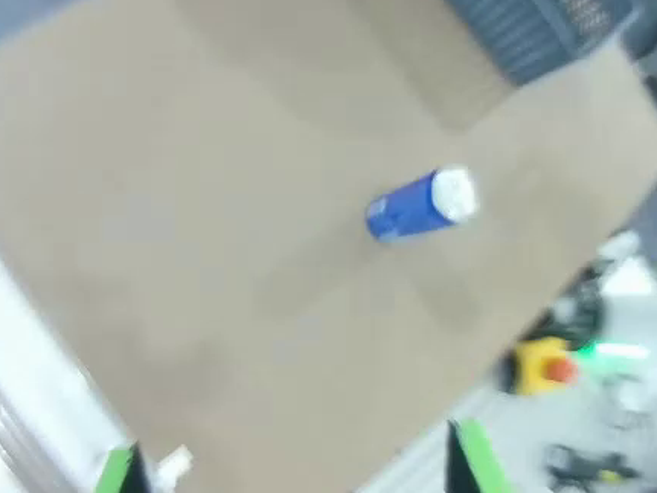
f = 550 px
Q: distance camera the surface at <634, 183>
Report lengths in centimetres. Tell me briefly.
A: The camera is separated from the surface at <634, 183> by 77 centimetres.
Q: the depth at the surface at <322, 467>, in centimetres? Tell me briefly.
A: From the lens, the surface at <322, 467> is about 53 centimetres away.
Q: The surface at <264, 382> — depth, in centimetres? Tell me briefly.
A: The camera sees the surface at <264, 382> at a depth of 52 centimetres.
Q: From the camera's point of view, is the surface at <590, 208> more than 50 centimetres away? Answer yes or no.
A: Yes
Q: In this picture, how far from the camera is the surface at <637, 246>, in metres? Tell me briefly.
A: The camera is separated from the surface at <637, 246> by 0.93 metres.
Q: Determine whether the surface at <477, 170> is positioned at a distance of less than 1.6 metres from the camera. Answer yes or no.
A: Yes
